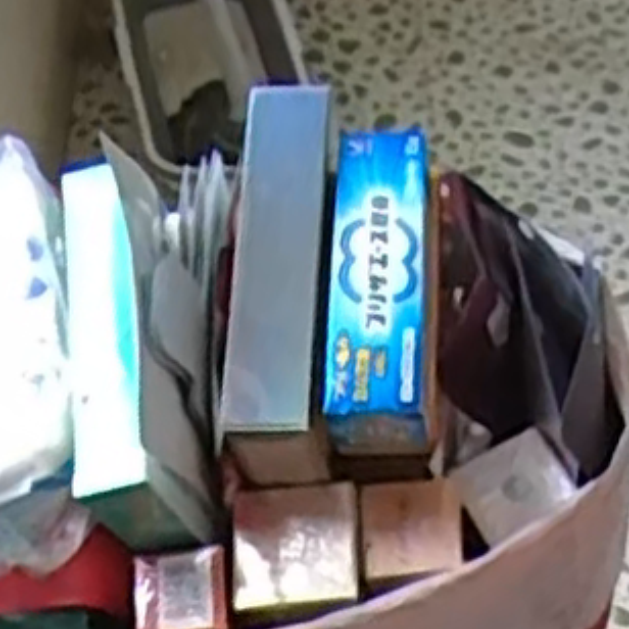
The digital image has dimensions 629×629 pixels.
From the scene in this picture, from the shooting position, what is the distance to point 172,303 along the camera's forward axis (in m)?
0.415

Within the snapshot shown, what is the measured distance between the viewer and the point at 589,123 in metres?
2.009

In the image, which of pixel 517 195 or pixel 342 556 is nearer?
pixel 342 556

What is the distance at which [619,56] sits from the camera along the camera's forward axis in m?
2.119

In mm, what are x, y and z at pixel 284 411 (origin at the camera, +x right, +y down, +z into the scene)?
(-9, 30, 405)

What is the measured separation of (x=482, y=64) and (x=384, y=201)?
1.707 m

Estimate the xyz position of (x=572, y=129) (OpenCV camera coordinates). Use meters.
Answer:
(0.398, -0.285, 2.003)

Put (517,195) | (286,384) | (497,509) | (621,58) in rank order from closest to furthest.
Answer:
(286,384)
(497,509)
(517,195)
(621,58)

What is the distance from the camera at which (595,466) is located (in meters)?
0.431

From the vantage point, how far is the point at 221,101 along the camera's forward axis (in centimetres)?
190.2

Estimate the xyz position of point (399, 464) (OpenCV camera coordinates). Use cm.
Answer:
(2.9, 5.1, 44.8)

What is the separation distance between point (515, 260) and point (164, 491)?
15.3 cm

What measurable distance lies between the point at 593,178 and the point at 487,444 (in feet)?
4.947

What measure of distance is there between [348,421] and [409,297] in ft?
0.148

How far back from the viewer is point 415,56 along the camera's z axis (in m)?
2.103

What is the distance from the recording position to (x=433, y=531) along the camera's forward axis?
439mm

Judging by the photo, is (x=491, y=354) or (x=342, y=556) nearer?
(x=342, y=556)

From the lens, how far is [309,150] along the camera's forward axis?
449 mm

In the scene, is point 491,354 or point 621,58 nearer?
point 491,354

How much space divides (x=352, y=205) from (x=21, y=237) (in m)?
0.112

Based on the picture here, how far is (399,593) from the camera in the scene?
0.422 meters

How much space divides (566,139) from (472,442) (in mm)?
1564

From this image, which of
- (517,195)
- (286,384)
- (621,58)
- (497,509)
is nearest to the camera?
(286,384)
